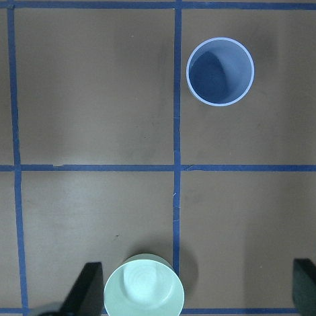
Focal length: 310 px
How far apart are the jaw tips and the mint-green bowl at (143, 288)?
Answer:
0.384 meters
